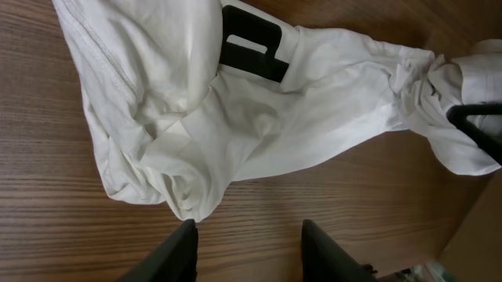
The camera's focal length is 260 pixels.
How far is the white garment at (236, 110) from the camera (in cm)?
24.3
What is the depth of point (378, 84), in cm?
32.0
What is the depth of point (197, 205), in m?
0.259
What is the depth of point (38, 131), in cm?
20.0
